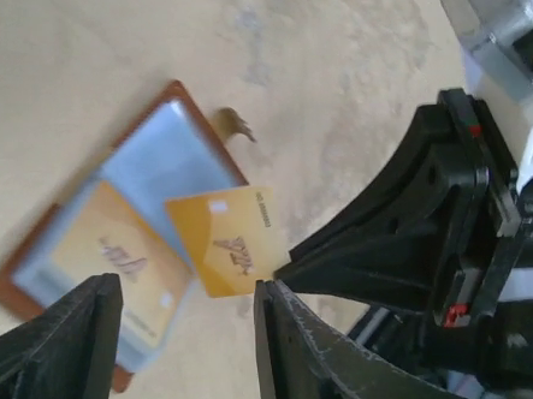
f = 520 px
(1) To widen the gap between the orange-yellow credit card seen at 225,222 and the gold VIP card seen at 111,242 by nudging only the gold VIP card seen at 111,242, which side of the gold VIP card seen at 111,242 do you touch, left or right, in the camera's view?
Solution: right
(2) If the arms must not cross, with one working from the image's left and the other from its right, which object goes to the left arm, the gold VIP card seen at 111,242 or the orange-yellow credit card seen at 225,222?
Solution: the gold VIP card
